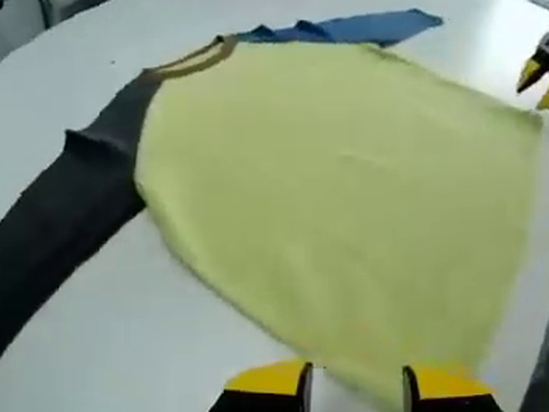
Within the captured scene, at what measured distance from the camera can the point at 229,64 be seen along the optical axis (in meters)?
0.37

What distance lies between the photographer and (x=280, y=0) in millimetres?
576

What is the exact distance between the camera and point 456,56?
0.41m

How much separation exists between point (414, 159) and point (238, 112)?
161mm

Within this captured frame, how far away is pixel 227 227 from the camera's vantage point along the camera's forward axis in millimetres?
212

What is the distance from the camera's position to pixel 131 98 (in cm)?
32.9

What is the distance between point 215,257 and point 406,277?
0.12 metres

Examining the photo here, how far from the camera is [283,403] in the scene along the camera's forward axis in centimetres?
7.9

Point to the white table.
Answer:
(84, 359)

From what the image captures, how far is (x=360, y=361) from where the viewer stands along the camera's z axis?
0.502 feet

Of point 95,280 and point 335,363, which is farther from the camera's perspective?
point 95,280

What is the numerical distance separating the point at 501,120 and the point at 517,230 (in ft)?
0.54

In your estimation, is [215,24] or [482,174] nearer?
[482,174]

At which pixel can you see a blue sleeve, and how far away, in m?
(349, 28), 0.454 m

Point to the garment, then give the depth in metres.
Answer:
(341,196), 0.226 metres

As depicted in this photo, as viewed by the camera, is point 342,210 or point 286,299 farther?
point 342,210

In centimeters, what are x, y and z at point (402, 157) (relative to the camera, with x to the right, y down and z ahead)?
(10.1, -4.0, 25.0)

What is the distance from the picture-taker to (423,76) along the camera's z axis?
1.136ft

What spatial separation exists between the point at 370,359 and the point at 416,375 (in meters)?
0.07

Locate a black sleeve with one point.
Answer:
(30, 251)

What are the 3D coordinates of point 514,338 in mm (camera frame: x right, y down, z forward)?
(140, 81, 148)
